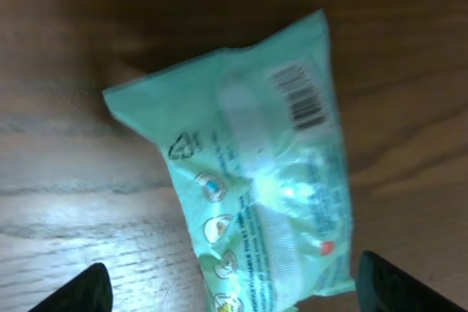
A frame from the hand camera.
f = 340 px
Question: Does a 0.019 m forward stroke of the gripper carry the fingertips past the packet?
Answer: No.

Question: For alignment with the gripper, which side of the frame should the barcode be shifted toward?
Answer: Left.

